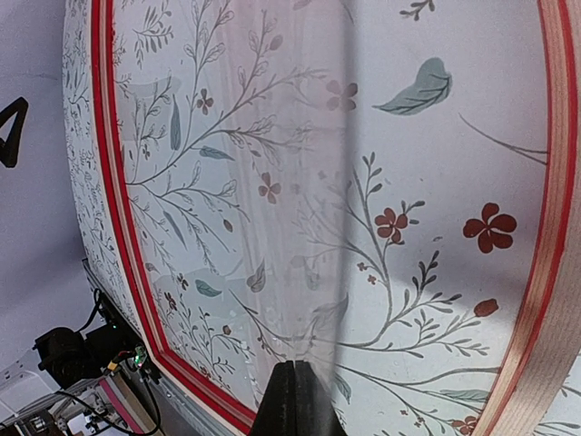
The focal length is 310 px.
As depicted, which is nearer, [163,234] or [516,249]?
[516,249]

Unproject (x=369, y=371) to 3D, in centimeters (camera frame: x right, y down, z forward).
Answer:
(3.7, 7.4, 13.3)

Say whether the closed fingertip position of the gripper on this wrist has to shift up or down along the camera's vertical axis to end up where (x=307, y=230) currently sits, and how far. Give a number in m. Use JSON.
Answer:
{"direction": "up", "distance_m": 0.046}

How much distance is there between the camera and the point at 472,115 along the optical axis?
79 mm

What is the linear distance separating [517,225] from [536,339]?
43 mm

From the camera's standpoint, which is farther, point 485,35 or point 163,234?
point 163,234

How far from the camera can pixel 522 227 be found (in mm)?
77

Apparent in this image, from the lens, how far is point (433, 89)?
8.4cm

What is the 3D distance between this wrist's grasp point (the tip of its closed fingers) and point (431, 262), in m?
0.06

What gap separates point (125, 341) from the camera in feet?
1.33

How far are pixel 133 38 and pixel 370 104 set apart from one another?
200 millimetres

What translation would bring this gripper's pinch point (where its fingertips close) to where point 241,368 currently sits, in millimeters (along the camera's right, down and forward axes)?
(-40, 61, 117)

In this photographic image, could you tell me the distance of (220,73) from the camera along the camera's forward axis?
5.54 inches

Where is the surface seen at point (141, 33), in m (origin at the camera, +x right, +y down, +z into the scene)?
(-0.111, -0.134, 0.181)

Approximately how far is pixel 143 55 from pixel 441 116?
202 millimetres

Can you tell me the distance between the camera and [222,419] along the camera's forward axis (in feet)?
0.75

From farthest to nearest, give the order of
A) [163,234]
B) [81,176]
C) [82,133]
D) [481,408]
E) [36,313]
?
[36,313] > [81,176] > [82,133] > [163,234] > [481,408]

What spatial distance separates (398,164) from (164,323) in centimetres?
28.7

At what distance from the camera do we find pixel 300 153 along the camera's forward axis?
125mm

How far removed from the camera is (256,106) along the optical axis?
132 millimetres

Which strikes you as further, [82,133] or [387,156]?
[82,133]

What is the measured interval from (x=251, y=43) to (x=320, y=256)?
3.94 inches

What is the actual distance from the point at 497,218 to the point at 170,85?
0.18m

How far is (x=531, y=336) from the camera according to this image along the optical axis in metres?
0.08

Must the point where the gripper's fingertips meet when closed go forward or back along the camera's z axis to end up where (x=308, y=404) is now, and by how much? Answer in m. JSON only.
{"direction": "back", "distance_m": 0.026}

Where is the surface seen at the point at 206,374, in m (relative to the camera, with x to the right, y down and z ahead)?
(-0.082, 0.151, 0.262)

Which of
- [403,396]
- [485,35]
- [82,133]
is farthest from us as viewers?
[82,133]
